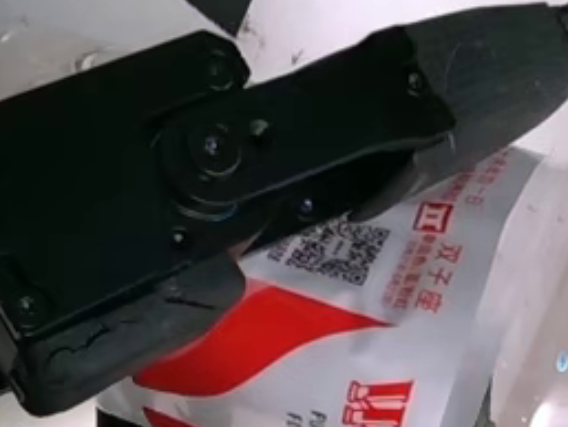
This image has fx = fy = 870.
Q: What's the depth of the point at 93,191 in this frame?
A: It's 80 millimeters away.
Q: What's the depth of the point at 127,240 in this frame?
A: It's 80 millimeters away.
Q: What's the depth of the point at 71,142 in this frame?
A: It's 81 millimeters away.
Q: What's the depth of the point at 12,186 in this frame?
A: It's 78 millimeters away.
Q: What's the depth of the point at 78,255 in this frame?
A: It's 78 millimeters away.
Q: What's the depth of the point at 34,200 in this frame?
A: It's 78 millimeters away.
